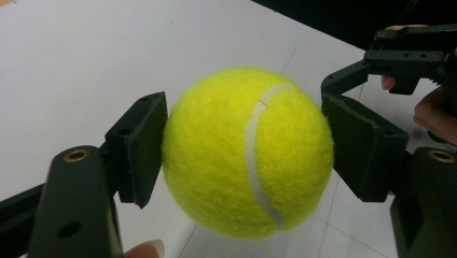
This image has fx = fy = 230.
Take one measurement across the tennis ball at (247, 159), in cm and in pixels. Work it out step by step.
Actual size ≈ 5.3 cm
Endpoints: (247, 68), (247, 238)
Size in pixels = 238 − 68 = 170 px
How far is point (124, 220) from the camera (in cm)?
16.7
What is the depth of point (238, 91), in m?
0.065
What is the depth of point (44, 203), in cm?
5.5
